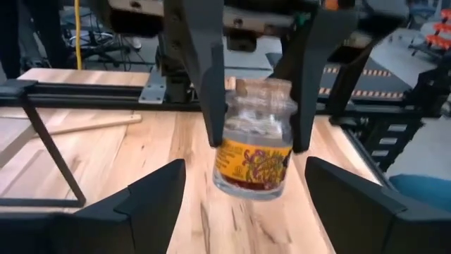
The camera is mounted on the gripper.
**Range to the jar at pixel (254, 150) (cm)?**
approx. 10.9 cm

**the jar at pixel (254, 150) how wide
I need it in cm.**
approx. 3.6 cm

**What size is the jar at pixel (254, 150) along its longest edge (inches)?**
approx. 2.3 in

